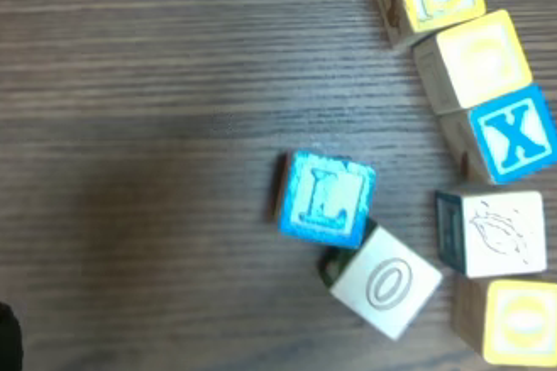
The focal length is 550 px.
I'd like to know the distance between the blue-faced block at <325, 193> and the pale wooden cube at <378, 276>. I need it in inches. Roughly 1.4 in in a straight line.
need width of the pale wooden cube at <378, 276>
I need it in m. Maybe 0.033 m.
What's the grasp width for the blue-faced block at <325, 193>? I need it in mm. I'd say 32 mm.
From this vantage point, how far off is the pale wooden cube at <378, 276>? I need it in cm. Estimated at 19.4 cm.
